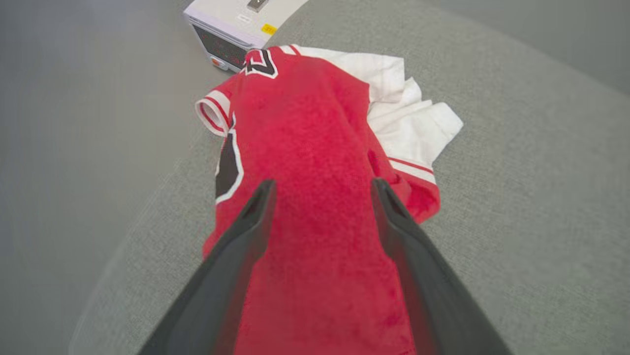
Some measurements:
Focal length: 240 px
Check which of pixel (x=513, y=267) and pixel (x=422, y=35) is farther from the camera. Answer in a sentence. Pixel (x=422, y=35) is deeper.
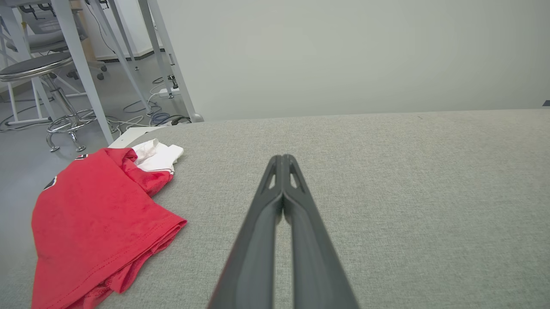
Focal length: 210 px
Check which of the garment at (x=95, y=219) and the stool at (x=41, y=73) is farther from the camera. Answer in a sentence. The stool is deeper.
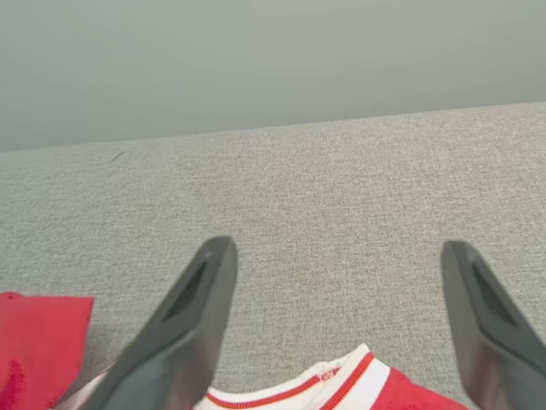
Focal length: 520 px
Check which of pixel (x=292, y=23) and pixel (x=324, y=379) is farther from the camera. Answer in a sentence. Pixel (x=292, y=23) is deeper.
